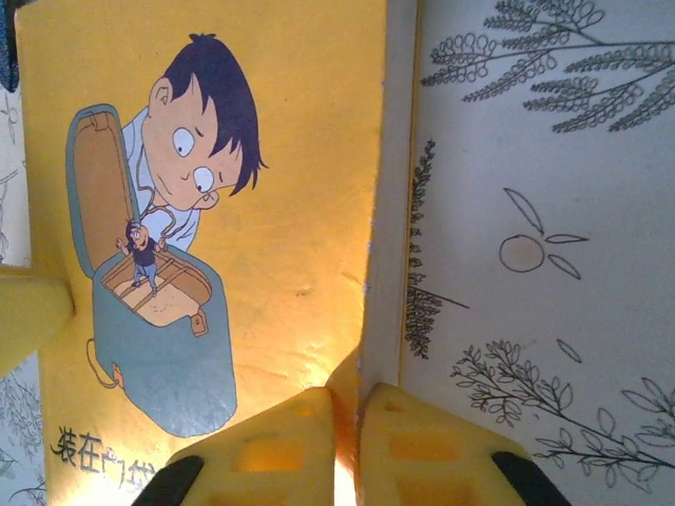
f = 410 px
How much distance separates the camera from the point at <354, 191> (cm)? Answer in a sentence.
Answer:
It's about 8.6 centimeters away.
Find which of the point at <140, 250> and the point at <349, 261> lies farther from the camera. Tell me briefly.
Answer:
Farther: the point at <140, 250>
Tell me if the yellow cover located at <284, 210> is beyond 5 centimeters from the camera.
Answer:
Yes
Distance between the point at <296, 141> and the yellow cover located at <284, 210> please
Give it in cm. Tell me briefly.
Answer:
Approximately 1.6 centimeters.
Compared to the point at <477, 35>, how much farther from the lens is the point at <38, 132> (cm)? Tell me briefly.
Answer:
5.7 centimeters farther.
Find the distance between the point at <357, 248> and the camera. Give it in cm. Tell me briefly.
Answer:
Depth: 8.7 centimeters.
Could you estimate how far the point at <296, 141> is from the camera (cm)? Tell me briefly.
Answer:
Estimated at 9.1 centimeters.
